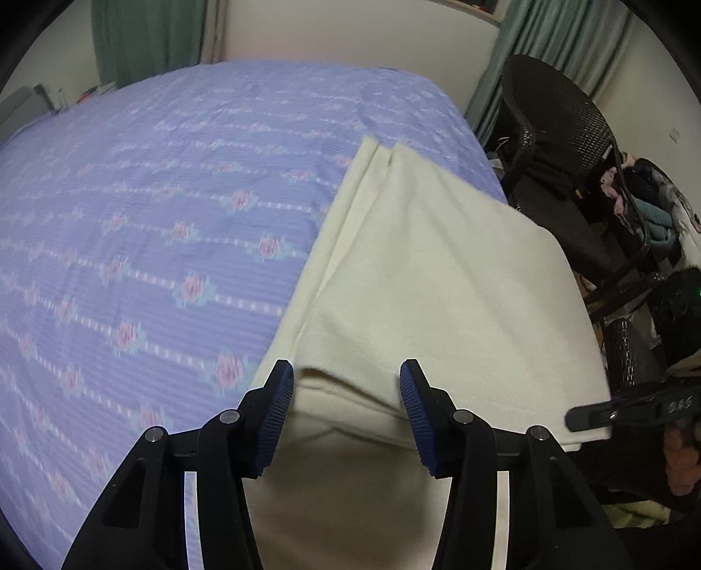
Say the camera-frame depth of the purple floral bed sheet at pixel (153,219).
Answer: The camera is 21 cm from the purple floral bed sheet at pixel (153,219).
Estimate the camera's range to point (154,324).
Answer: Approximately 16 cm.
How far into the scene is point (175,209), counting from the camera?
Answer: I'd estimate 22 cm.
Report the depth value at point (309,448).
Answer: Point (309,448) sits about 15 cm away.
